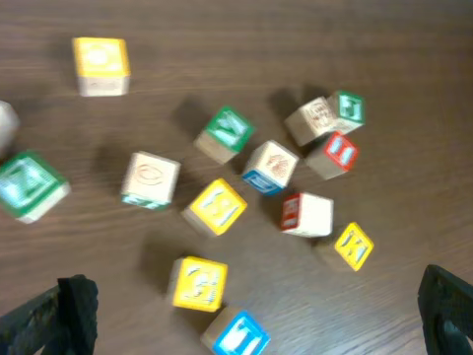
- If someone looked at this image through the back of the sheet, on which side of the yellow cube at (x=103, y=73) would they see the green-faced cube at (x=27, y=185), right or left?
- Right
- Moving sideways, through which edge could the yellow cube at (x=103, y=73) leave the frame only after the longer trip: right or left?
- Right
